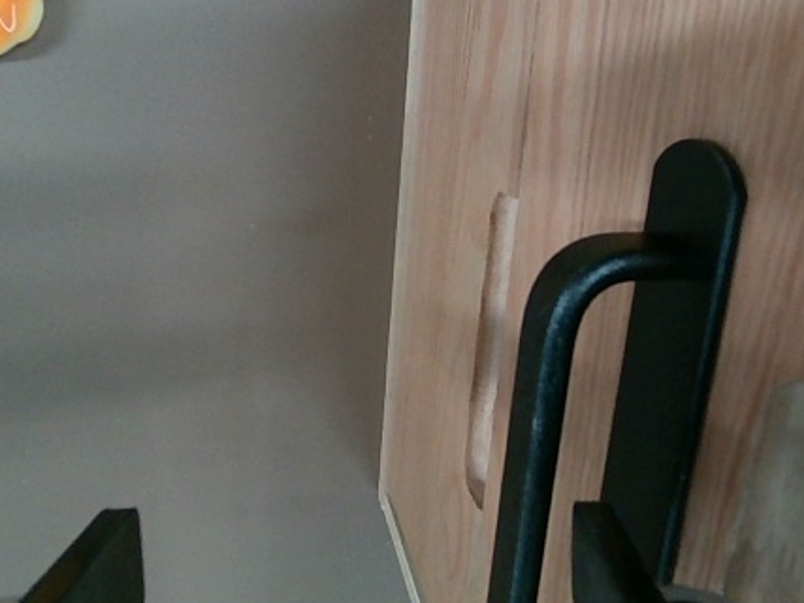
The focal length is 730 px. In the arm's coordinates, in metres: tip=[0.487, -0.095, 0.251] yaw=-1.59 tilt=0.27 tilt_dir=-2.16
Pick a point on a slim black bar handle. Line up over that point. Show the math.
Slim black bar handle: at (678, 264)
Where the gripper would land: (278, 210)
Gap right in the picture ~ 0.066 m
Gap up in the picture ~ 0.051 m (measured in the arm's xy plane; from this camera angle, the point appears below the landing spot)
Picture right, in the arm's axes = (cos(yaw), sin(yaw)) = (cos(-1.59), sin(-1.59)) = (-0.019, -1.000)
Picture up, in the arm's axes = (-sin(yaw), cos(yaw)) = (1.000, -0.019)
Move = gap right * picture right + gap up * picture up = 0.066 * (-0.019, -1.000) + 0.051 * (1.000, -0.019) = (0.050, -0.067) m
Goal = tip + move = (0.487, -0.095) + (0.050, -0.067) = (0.537, -0.162) m
Distance to move = sqrt(0.050**2 + (-0.067)**2) = 0.084 m
Lined up before moving (within 0.02 m)? 0.084 >= 0.02, so no
